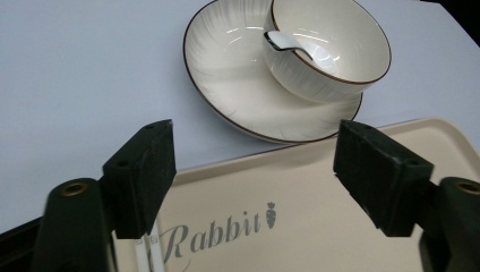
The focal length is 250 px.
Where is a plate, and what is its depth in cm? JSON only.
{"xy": [239, 87], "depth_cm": 24.1}
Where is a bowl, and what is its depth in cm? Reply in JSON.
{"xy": [337, 31], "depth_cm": 24.5}
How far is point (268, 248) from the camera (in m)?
0.185
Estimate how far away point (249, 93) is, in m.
0.241
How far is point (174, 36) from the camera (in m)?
0.261
